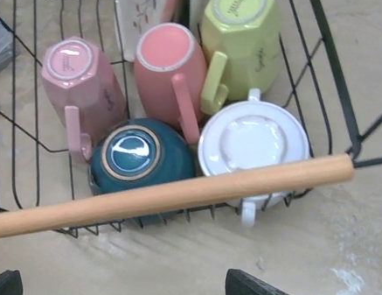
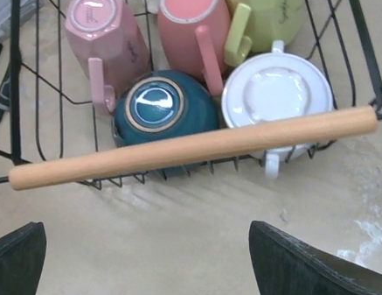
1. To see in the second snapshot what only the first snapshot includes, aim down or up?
Up
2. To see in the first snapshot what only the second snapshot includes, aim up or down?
Down
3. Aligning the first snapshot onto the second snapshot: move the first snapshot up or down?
Up
